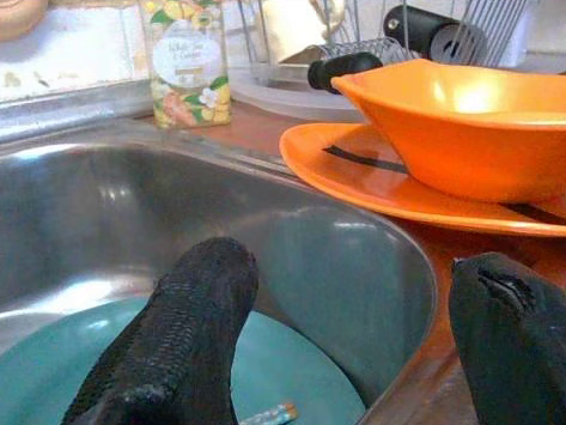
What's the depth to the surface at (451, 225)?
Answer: 21.1 cm.
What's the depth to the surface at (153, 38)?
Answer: 44.8 cm.
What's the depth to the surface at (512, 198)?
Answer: 26.3 cm.
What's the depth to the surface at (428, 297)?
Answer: 21.5 cm.
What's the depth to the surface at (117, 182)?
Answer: 43.2 cm.
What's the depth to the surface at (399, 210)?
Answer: 22.4 cm.
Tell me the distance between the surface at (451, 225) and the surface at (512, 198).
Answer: 7.5 cm.
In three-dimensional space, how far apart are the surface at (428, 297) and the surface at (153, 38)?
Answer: 35.3 cm.
